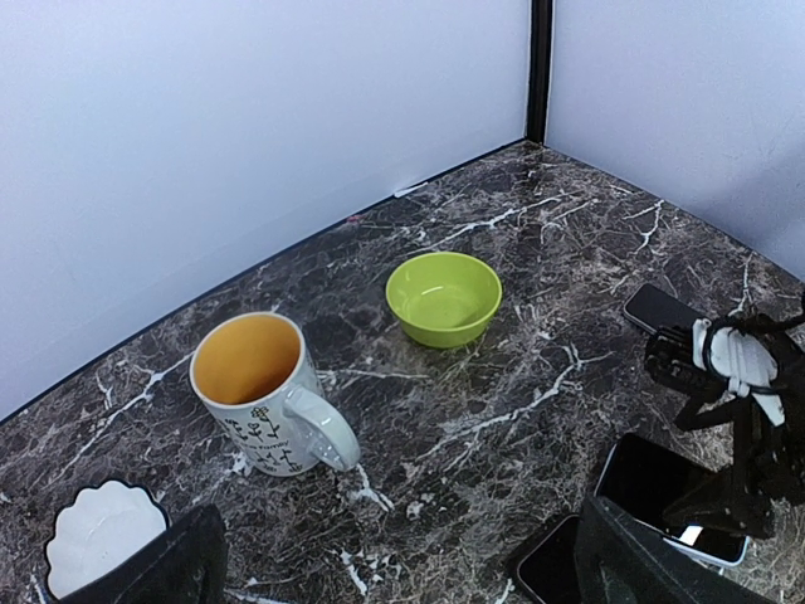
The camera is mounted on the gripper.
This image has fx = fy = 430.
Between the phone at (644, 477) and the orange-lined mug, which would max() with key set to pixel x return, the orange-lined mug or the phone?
The phone.

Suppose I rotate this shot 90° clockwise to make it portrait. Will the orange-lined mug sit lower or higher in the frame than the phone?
Higher.

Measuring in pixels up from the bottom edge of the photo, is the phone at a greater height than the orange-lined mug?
No.

